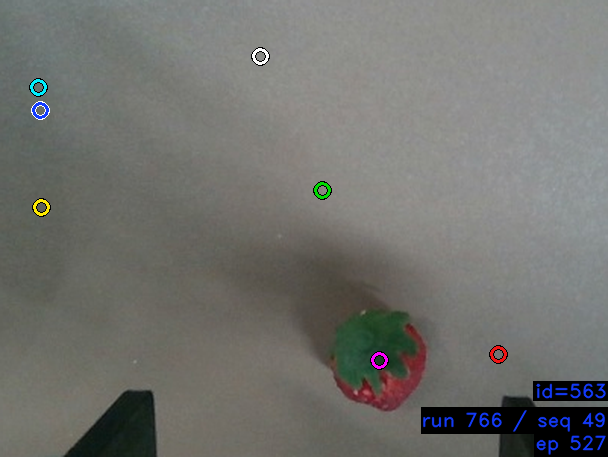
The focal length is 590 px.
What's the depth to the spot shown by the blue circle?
19.9 centimeters

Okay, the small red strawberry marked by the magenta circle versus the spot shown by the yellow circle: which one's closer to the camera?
the small red strawberry marked by the magenta circle

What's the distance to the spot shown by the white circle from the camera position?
18.9 centimeters

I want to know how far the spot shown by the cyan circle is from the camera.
19.7 centimeters

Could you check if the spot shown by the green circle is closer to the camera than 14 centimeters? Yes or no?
no

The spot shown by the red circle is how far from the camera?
20.4 centimeters

